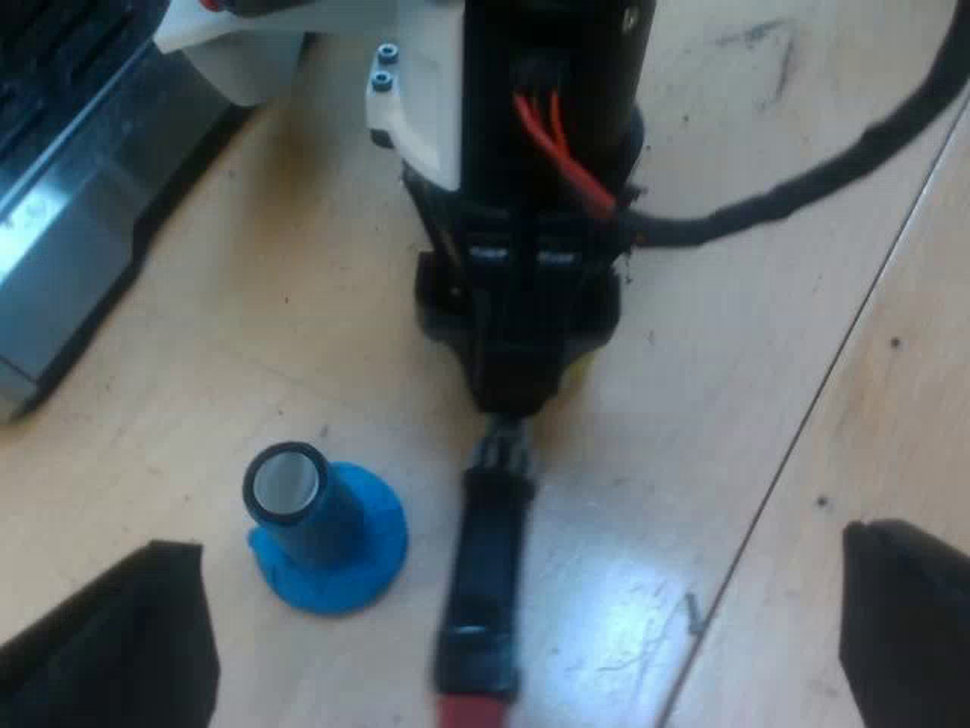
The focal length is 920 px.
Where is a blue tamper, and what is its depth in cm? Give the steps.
Pixel: (328, 542)
Endpoints: (288, 603), (348, 463)
Size in the image = sqrt((348 - 288)^2 + (603 - 463)^2) = 152 px
Actual size: about 4.9 cm
Distance = focal length * actual size / size in the image = 920 * 4.9 / 152 = 29.7 cm
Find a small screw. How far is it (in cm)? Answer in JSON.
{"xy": [382, 82], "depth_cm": 25.4}
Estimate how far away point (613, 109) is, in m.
0.230
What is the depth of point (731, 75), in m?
0.389
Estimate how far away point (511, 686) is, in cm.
28.1
